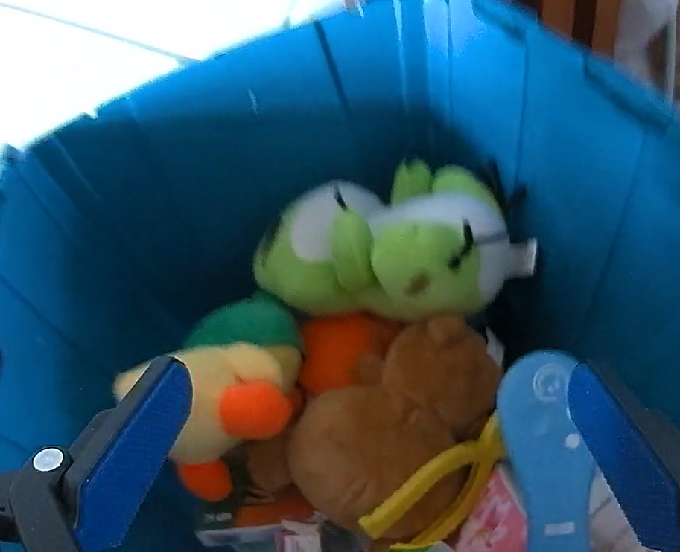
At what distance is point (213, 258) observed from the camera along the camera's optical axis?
449 millimetres

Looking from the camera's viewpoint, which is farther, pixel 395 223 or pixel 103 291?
pixel 103 291

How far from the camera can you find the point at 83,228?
0.36 metres

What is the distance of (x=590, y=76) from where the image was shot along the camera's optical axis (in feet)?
0.67

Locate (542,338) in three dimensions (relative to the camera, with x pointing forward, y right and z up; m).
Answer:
(0.360, 0.170, -0.056)

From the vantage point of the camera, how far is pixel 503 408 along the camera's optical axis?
21.9 cm

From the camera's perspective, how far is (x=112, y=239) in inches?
15.48

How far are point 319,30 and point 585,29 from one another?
21.43 inches

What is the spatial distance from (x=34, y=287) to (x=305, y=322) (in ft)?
0.73

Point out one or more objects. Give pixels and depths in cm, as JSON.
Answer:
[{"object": "green plush", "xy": [383, 255], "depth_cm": 29.3}]

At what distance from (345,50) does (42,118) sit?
41.2cm

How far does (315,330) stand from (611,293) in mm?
235

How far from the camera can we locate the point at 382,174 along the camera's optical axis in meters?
0.44

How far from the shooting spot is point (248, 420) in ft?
0.88

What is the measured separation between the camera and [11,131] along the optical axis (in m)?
0.46

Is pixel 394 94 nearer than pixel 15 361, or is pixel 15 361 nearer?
pixel 15 361

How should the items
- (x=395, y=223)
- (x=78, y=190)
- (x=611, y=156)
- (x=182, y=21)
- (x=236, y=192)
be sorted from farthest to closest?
(x=182, y=21) → (x=236, y=192) → (x=78, y=190) → (x=395, y=223) → (x=611, y=156)

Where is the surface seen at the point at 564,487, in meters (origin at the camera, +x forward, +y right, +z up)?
(0.192, 0.108, -0.109)
